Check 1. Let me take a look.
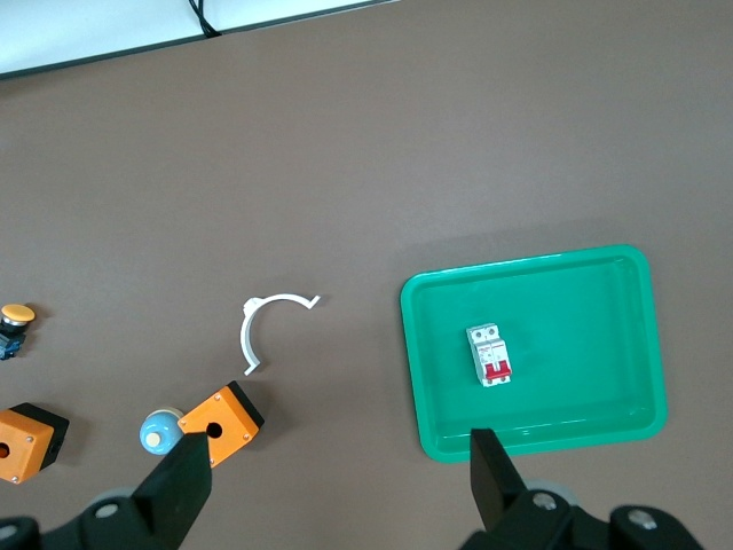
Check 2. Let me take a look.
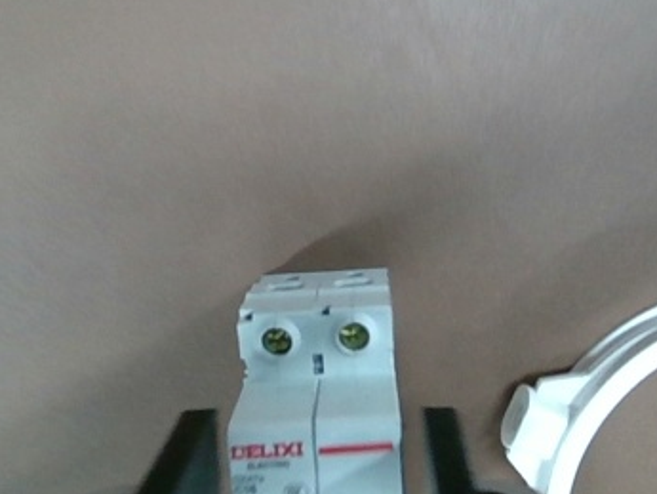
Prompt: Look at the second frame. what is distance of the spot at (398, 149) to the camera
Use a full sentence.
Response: Looking through the camera, the spot at (398, 149) is about 8.0 inches away.

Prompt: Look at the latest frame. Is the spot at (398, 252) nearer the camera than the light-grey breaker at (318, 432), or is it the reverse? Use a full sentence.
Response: From the camera's viewpoint, the closer of the spot at (398, 252) and the light-grey breaker at (318, 432) is the light-grey breaker at (318, 432).

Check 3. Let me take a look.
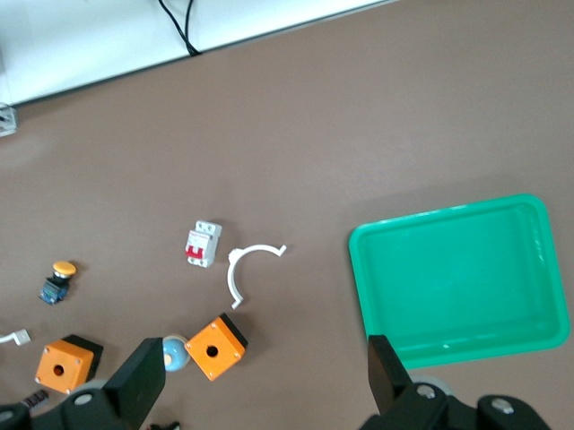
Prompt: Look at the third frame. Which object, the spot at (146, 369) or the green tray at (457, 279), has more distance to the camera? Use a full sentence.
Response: In terms of distance to the camera, between the spot at (146, 369) and the green tray at (457, 279) the larger belongs to the green tray at (457, 279).

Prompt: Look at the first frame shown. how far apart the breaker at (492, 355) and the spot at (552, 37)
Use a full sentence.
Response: The Euclidean distance from the breaker at (492, 355) to the spot at (552, 37) measures 17.4 inches.

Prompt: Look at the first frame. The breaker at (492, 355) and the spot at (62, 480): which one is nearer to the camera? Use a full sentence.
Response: Between the spot at (62, 480) and the breaker at (492, 355), the nearer to the camera turns out to be the breaker at (492, 355).

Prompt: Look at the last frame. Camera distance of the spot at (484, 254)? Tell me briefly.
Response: The spot at (484, 254) is at a depth of 23.9 inches.

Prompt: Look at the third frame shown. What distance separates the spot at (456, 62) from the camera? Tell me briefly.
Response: The spot at (456, 62) is at a depth of 24.0 inches.

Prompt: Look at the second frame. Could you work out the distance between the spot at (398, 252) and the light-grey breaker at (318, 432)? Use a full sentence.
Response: Going straight from the spot at (398, 252) to the light-grey breaker at (318, 432) covers 2.7 inches.

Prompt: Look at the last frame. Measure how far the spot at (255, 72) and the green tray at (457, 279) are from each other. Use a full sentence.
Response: The 3D distance between the spot at (255, 72) and the green tray at (457, 279) comes to 20.8 inches.

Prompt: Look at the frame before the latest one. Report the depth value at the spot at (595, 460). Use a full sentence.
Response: Relative to the camera, the spot at (595, 460) sits at a depth of 8.7 inches.

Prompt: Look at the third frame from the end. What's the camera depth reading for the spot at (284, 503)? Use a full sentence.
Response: The distance between the lens and the spot at (284, 503) is 25.4 inches.

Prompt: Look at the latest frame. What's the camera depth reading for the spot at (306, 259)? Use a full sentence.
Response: The spot at (306, 259) appears at a camera distance of 25.4 inches.

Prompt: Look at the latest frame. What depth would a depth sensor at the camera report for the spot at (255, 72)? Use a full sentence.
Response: The distance between the camera and the spot at (255, 72) comes out to 25.6 inches.

